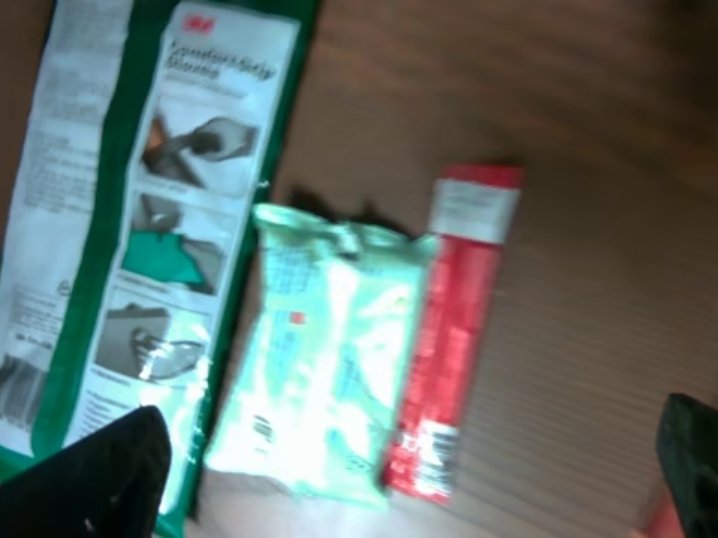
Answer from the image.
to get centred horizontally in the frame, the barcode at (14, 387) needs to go right.
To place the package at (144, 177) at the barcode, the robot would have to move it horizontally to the left in the image.
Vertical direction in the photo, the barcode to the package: up.
